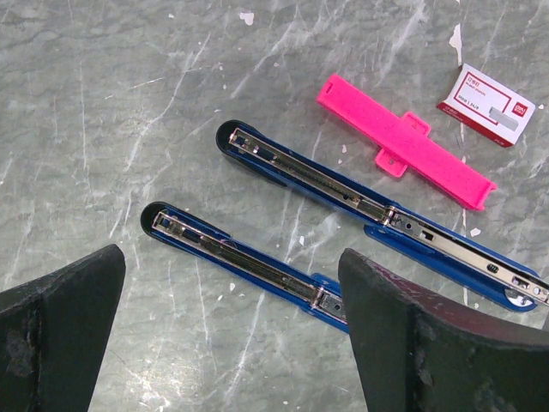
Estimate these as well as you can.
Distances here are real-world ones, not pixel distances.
Operator: Find the distance between pixel (349,101) and pixel (7,317). Use a full sentence.
Robot: Measured point to point, pixel (349,101) and pixel (7,317) are 26.5 cm apart.
Operator: how far is it pixel (401,269) to pixel (109,148)
Use a full sentence.
Robot: The real-world distance between pixel (401,269) and pixel (109,148) is approximately 25.7 cm.
Operator: From pixel (293,204), how far is pixel (18,214)? Use a full sentence.
Robot: The estimated distance from pixel (18,214) to pixel (293,204) is 22.2 cm.
